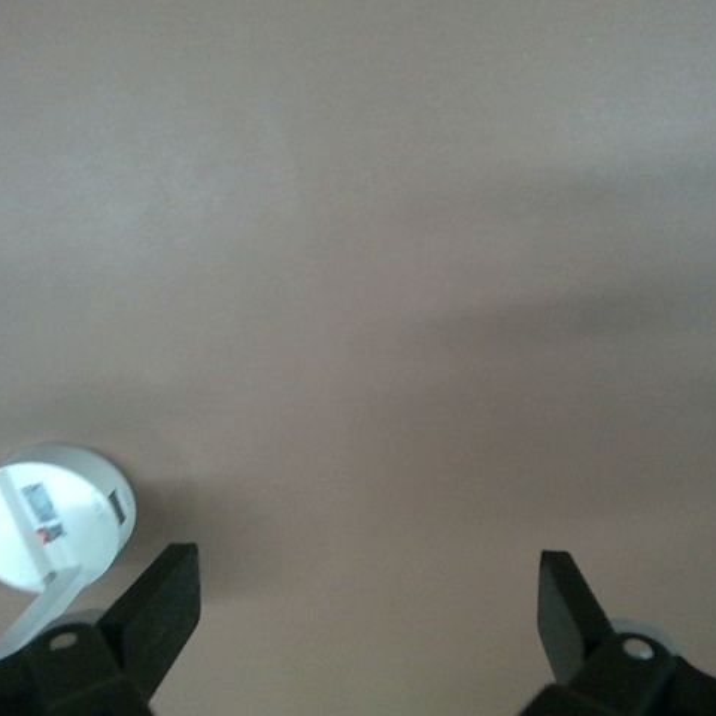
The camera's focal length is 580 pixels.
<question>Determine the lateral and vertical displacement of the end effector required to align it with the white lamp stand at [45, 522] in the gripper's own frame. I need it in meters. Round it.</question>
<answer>The alignment correction needed for the white lamp stand at [45, 522] in the gripper's own frame is 0.28 m left and 0.09 m down.</answer>
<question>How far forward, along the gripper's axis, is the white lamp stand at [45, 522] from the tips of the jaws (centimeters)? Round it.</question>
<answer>Estimated 28 cm.</answer>
